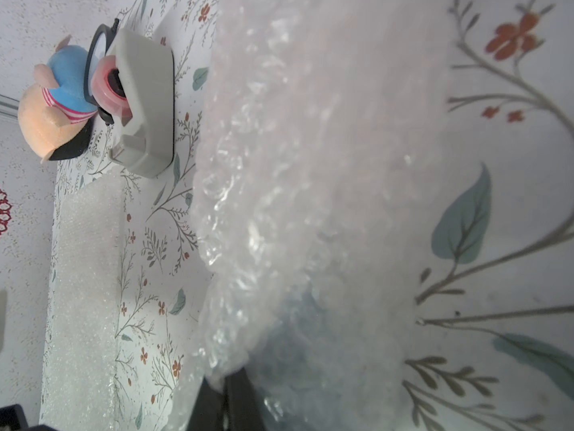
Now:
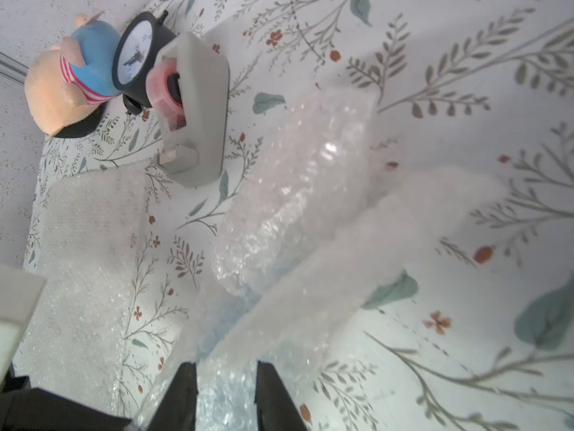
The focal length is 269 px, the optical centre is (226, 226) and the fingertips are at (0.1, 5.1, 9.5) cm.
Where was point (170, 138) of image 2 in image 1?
[123, 133]
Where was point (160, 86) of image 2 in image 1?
[101, 84]
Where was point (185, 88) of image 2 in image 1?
[124, 81]
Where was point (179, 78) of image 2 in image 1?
[118, 73]
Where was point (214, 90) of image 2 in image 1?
[157, 78]
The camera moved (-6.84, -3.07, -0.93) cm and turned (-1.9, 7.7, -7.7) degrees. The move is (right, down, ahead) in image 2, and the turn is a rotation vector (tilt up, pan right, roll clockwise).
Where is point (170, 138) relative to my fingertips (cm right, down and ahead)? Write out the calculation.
Match in image 1: (123, 133)
Lens distortion: small
Corrected for the turn = (123, 133) rotated by (1.9, -7.7, 7.7) degrees = (93, 100)
Disparity in x = 93 - 170 = -77 px
Pixels from centre = 93 - 226 = -133 px
Depth = (focal length * move right - pixels from centre * move ahead) / disparity = (269 * (-6.84) - (-133) * (-0.93)) / (-77) = (-1839.96 - 123.69) / (-77) = -1963.65 / (-77) = 25.5 cm
Right of the camera: about -5.3 cm
Down from the camera: about -7.8 cm
From the fingertips = (right, down, depth) - fingertips = (-5.3, -7.8, 25.5) - (0.1, 5.1, 9.5) = (-5.4, -12.9, 16.0) cm
Would the fingertips close on that exact spot? no
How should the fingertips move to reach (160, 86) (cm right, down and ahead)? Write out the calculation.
Match in image 1: (101, 84)
Lens distortion: small
Corrected for the turn = (101, 84) rotated by (1.9, -7.7, 7.7) degrees = (74, 42)
Disparity in x = 74 - 160 = -86 px
Pixels from centre = 74 - 226 = -152 px
Depth = (focal length * move right - pixels from centre * move ahead) / disparity = (269 * (-6.84) - (-152) * (-0.93)) / (-86) = (-1839.96 - 141.36) / (-86) = -1981.32 / (-86) = 23.0 cm
Right of the camera: about -5.6 cm
Down from the camera: about -11.1 cm
From the fingertips = (right, down, depth) - fingertips = (-5.6, -11.1, 23.0) - (0.1, 5.1, 9.5) = (-5.7, -16.2, 13.5) cm
Would the fingertips close on that exact spot? no
